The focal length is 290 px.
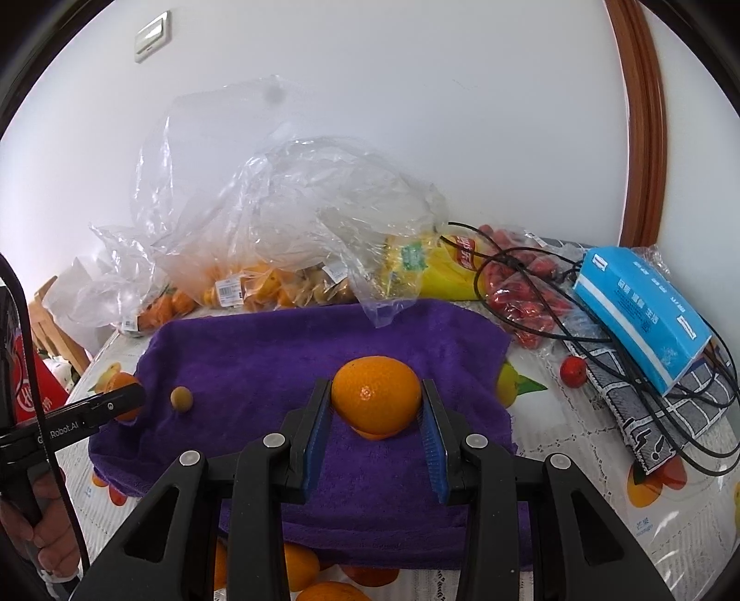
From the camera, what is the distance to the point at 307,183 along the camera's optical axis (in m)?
0.238

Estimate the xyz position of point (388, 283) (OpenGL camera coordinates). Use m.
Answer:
(0.014, 0.032, -0.290)

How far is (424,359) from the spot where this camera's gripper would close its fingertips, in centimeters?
11.4

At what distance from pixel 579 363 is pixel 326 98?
0.420 m

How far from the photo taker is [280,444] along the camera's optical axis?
0.072 metres

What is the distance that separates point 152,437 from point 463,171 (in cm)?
49.0

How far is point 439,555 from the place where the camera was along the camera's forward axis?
98mm

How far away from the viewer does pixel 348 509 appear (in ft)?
0.492

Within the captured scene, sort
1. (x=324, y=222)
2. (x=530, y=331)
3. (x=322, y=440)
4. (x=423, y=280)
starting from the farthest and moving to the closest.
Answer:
(x=423, y=280), (x=324, y=222), (x=530, y=331), (x=322, y=440)

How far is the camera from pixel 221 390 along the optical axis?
0.243 m

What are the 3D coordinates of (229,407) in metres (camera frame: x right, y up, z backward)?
(-0.132, -0.084, -0.226)

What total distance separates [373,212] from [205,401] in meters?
0.244

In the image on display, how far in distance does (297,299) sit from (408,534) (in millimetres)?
276

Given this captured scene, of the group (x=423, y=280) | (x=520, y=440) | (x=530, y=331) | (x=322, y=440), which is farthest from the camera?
(x=423, y=280)

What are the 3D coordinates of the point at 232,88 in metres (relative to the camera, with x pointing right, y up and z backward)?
(-0.151, 0.239, -0.203)

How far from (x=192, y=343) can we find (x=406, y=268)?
0.864ft

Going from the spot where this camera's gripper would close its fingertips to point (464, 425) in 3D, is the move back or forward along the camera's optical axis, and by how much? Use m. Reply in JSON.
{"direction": "back", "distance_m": 0.045}

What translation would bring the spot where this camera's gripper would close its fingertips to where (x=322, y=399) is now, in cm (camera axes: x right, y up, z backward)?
(-2.0, 0.5, 2.9)

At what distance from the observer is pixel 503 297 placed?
0.260 meters

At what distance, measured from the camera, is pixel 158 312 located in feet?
1.114

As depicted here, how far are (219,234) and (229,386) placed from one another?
0.537 feet

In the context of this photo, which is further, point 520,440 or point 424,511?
point 520,440

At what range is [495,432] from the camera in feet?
0.463

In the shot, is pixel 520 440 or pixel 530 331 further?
pixel 530 331

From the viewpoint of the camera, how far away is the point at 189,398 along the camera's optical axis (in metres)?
0.221

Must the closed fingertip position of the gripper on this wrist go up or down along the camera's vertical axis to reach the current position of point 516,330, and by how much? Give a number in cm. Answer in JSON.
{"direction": "up", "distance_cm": 2.1}
